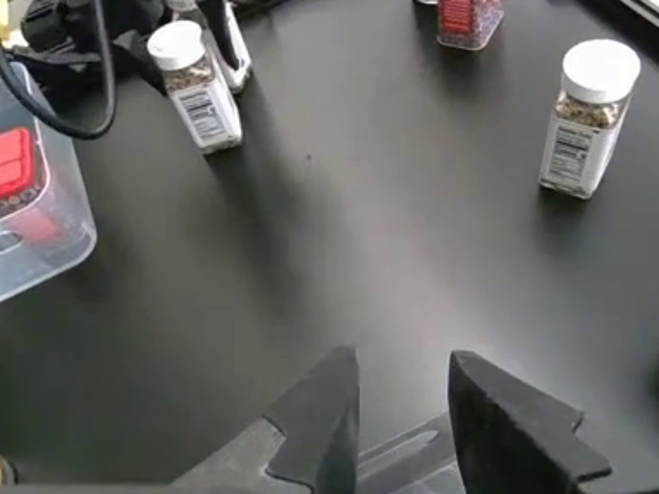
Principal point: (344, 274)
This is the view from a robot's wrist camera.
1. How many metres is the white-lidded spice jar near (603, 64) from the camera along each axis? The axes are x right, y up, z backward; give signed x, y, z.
(0.158, 0.131, -0.346)
